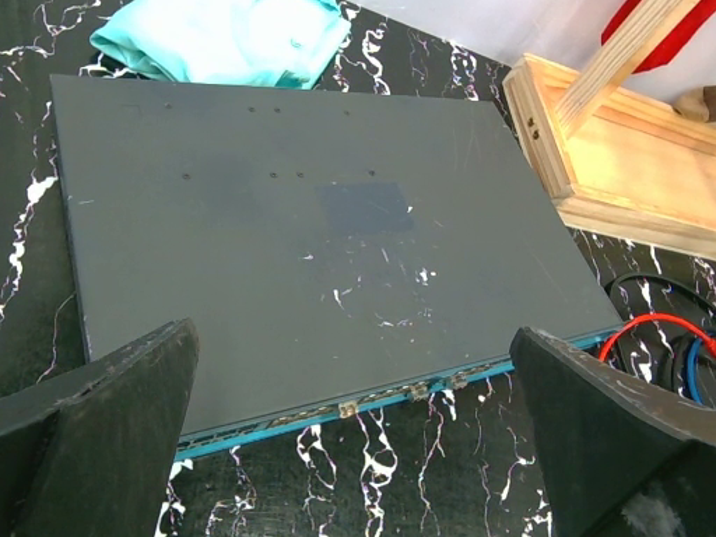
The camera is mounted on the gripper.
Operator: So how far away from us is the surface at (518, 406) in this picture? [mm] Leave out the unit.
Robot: 459
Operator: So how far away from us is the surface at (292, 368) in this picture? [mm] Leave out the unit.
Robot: 352
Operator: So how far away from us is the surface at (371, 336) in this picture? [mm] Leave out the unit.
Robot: 388
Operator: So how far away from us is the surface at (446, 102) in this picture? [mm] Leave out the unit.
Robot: 575
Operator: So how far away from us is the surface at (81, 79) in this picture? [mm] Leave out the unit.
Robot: 406
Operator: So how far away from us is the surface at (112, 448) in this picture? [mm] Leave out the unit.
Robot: 97
